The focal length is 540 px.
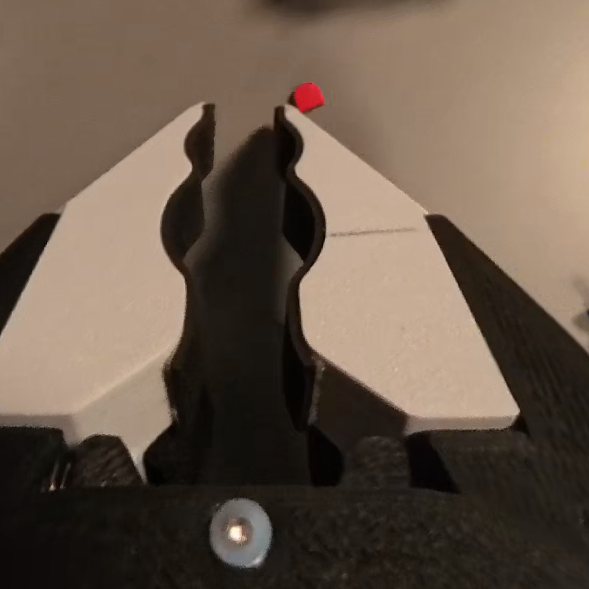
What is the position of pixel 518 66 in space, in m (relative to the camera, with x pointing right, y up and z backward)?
(0.063, 0.065, -0.146)

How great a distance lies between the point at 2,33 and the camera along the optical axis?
162 millimetres

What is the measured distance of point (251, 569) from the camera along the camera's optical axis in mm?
56

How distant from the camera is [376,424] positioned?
2.89 inches

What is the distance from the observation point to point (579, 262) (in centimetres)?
14.5

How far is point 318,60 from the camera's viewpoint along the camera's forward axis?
15.1 centimetres

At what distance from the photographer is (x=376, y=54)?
0.150 m

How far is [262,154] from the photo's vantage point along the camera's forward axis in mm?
153

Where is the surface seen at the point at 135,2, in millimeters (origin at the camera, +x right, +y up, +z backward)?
(-53, 97, -158)

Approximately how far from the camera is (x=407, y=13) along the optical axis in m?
0.149

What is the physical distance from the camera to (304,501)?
0.059 meters

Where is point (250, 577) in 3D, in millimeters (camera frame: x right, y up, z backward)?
(-4, -23, -55)
